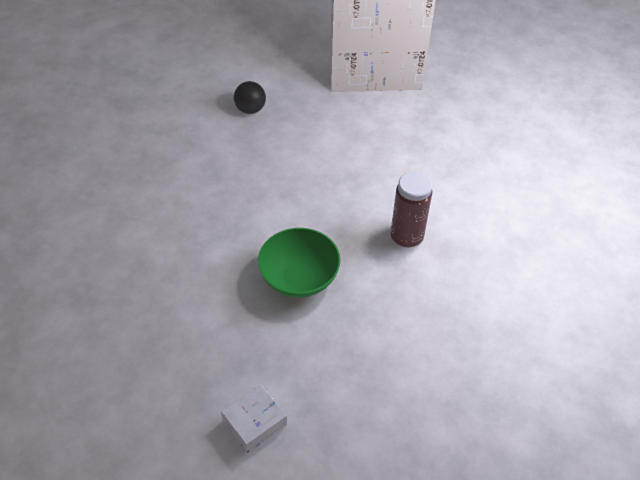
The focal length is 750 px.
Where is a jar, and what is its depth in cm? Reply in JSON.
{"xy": [411, 209], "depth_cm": 125.7}
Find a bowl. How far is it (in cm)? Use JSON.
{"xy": [299, 262], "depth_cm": 131.5}
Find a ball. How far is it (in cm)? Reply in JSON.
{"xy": [249, 97], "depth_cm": 151.0}
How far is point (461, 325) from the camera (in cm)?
124.2
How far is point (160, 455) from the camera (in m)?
1.097
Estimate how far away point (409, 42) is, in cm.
151.6
